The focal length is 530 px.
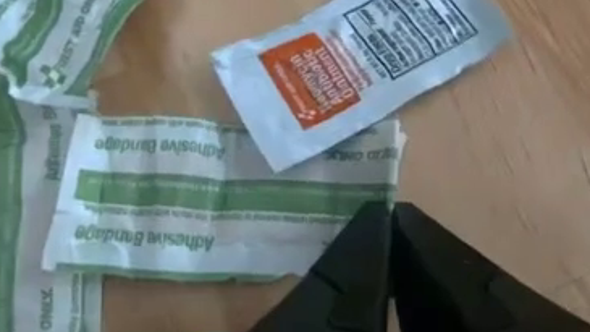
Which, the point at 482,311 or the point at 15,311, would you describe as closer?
the point at 482,311

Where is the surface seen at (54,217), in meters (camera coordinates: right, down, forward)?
(-0.045, 0.010, 0.104)

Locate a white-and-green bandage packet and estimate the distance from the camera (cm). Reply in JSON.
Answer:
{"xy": [222, 190], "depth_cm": 10.4}

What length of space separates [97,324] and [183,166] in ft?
0.11

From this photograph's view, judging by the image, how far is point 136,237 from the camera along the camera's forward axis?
103 mm

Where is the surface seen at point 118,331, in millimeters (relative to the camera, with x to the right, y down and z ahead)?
(-32, 30, 102)

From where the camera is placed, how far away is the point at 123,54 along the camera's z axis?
0.11 m

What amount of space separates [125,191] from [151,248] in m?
0.01

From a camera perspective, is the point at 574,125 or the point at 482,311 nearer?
the point at 482,311

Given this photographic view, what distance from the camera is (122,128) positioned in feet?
0.35

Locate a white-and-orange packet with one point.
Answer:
(359, 52)

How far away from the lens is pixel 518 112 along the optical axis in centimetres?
9.7

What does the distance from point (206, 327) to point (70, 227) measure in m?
0.03

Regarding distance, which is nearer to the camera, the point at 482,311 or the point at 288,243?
the point at 482,311

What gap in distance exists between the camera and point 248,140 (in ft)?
0.34

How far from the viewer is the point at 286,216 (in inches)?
4.02

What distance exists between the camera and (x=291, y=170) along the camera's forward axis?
0.10 meters

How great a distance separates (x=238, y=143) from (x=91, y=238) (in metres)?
0.03

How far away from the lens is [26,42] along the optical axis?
108 millimetres
